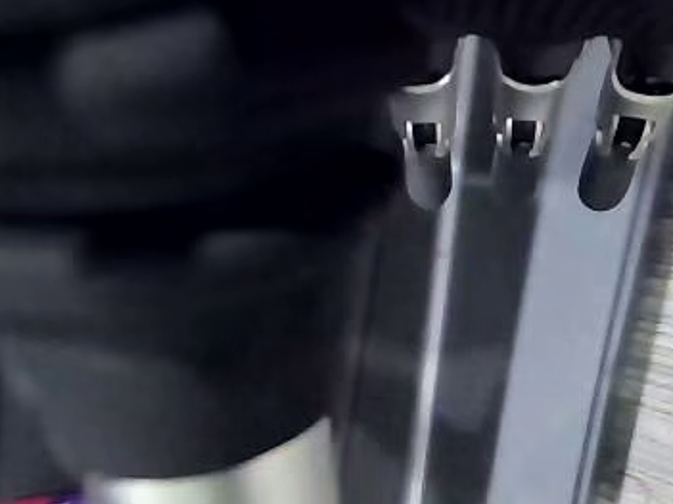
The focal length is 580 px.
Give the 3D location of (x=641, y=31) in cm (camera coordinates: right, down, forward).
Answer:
(4.3, -3.1, 8.1)

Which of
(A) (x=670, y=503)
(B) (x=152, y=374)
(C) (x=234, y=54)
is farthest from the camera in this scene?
(A) (x=670, y=503)

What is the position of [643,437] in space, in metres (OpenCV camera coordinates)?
(0.335, 0.203, 0.581)

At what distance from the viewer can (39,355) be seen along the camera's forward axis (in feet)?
0.269

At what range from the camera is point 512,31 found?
0.077 meters

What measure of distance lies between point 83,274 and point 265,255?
2.1 centimetres

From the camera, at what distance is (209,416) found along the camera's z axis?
3.40 inches

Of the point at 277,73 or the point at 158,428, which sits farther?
the point at 158,428

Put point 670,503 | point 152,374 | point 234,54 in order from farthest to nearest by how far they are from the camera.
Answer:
point 670,503 > point 152,374 > point 234,54

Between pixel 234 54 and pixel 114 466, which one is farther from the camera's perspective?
pixel 114 466

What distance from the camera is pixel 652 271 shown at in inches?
22.97

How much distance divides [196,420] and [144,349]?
0.047 feet

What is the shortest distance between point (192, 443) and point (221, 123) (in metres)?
0.049

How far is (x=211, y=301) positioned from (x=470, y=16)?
0.048 meters

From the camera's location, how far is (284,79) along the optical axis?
66 millimetres

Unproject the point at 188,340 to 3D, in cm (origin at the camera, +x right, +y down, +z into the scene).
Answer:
(-1.9, 1.2, 7.9)

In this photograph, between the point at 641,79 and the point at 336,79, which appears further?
the point at 641,79

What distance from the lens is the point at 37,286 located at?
0.073m

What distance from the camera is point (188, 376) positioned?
83 millimetres

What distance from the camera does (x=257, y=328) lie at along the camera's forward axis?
8.3cm

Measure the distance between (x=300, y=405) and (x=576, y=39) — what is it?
0.069 meters

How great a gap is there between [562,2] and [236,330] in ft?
0.194

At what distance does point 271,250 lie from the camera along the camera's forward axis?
77mm
